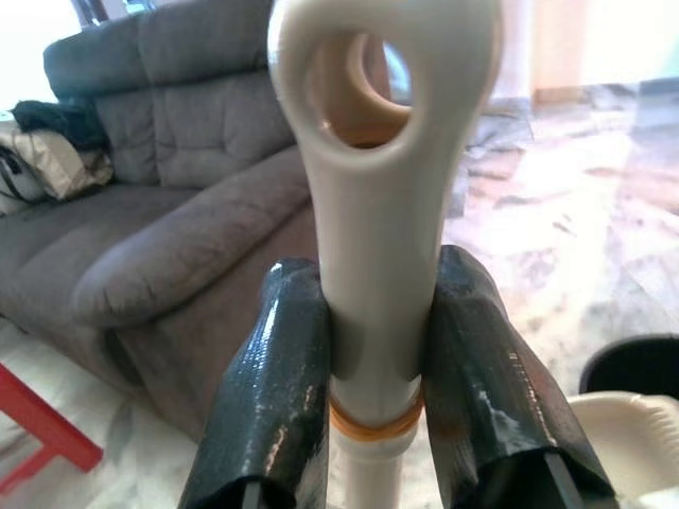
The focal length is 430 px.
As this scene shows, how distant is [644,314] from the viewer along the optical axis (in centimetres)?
108.1

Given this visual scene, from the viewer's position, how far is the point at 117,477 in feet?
3.238

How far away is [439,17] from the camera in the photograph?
0.062m

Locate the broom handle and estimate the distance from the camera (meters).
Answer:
(381, 191), 0.061 meters

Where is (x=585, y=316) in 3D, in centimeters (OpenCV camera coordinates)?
(62.2, 16.1, 111.5)

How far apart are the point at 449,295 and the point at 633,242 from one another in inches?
60.33

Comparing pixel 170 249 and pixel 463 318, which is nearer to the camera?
pixel 463 318

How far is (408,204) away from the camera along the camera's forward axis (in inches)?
2.46

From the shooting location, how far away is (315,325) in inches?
2.81

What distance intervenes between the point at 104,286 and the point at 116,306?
1.70 inches

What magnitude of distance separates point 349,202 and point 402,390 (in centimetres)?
4.6

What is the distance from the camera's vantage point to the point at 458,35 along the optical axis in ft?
0.215

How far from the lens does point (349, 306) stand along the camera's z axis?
0.076 m

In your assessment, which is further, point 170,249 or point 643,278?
point 643,278

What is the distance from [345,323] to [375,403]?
25 millimetres

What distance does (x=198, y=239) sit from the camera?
80.5cm

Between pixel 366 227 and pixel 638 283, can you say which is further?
pixel 638 283

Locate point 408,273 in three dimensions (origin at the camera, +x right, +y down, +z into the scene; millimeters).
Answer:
(10, 3, 70)
